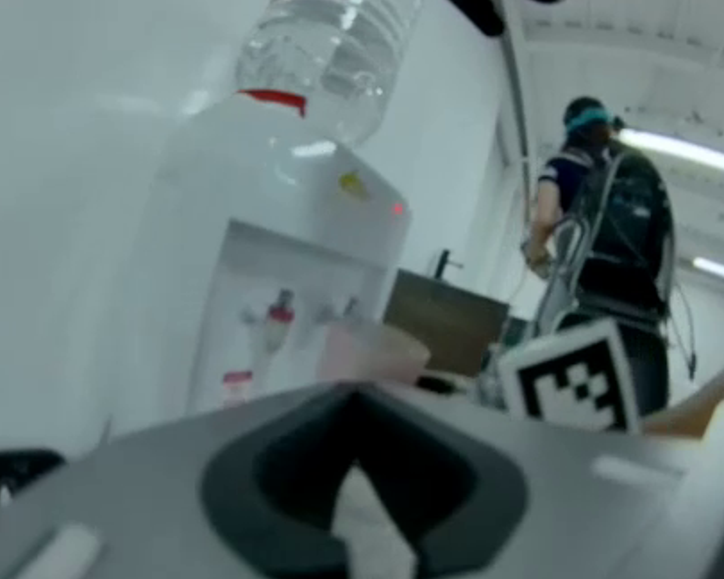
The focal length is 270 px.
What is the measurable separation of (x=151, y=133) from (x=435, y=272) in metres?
1.430

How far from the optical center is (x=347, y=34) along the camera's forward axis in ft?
0.810

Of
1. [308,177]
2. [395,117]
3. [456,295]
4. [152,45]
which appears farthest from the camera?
[456,295]

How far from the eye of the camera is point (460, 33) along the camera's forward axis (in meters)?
0.990

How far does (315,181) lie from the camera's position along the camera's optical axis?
22.6cm

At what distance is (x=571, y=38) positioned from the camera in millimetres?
1140

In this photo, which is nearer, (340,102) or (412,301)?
(340,102)

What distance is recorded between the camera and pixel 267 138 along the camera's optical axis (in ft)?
0.591

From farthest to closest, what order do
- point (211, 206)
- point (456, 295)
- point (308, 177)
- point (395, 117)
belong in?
point (456, 295) → point (395, 117) → point (308, 177) → point (211, 206)

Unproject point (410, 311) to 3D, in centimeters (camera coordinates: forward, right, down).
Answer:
(108.6, 19.4, 9.2)

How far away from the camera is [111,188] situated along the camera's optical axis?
32.2 centimetres

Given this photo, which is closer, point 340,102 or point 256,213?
point 256,213

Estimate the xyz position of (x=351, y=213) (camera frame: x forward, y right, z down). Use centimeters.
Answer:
(27.5, -1.1, -8.0)

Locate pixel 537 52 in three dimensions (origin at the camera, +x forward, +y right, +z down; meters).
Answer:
(1.510, 1.515, -1.925)

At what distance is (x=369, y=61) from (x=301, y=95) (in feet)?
0.367

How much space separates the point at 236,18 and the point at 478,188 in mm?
1825

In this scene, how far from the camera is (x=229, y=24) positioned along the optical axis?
0.337 m

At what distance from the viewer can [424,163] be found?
1.070m

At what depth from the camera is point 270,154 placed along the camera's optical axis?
187mm

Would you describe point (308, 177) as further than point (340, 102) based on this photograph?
No

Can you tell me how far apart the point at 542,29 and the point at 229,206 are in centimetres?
260.7

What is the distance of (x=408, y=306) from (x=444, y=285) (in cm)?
17.0

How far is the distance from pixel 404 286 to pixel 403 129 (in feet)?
2.033
